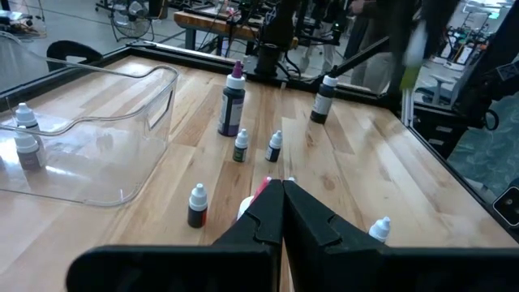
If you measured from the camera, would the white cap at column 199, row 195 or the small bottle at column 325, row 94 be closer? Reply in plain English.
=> Between the small bottle at column 325, row 94 and the white cap at column 199, row 195, the nearer to the camera turns out to be the white cap.
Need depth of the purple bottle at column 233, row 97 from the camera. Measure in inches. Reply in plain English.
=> Measured from the camera, the purple bottle at column 233, row 97 is 15.7 in away.
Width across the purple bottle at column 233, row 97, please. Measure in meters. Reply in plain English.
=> To grasp the purple bottle at column 233, row 97, the gripper must open about 0.034 m.
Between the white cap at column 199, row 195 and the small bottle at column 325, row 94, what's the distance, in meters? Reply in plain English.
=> The white cap at column 199, row 195 and the small bottle at column 325, row 94 are 0.367 m apart.
